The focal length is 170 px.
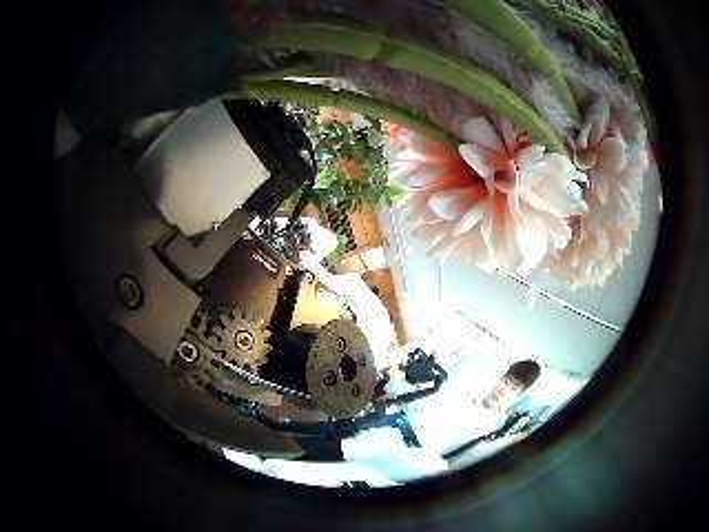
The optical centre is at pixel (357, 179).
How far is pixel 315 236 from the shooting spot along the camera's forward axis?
0.484 metres

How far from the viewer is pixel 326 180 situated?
1152 mm

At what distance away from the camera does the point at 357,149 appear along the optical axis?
1769 mm
